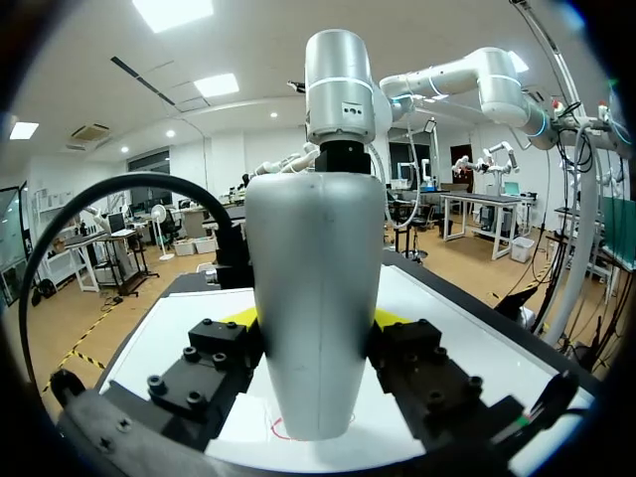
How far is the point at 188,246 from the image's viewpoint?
3197 mm

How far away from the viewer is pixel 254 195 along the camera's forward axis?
0.071 meters

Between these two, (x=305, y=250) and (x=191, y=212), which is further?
(x=191, y=212)

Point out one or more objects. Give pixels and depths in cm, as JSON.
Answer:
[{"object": "probe", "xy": [316, 288], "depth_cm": 7.1}]

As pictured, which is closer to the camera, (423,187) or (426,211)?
(426,211)

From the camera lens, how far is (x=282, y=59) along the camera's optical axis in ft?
6.401

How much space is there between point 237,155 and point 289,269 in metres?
5.199

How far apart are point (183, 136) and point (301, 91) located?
4.295 m

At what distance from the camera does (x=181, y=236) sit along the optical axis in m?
4.092

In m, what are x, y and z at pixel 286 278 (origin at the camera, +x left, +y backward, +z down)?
(0.011, -0.072, 0.016)

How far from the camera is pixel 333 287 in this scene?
7.2 centimetres

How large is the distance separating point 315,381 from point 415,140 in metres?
6.357

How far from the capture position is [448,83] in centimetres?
37.2

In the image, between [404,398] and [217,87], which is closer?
[404,398]

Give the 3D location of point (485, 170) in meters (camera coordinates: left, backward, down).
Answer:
(-2.491, -2.276, -0.920)

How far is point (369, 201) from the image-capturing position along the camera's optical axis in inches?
2.79

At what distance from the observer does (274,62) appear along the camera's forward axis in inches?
78.59

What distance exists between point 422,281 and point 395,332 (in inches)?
15.71
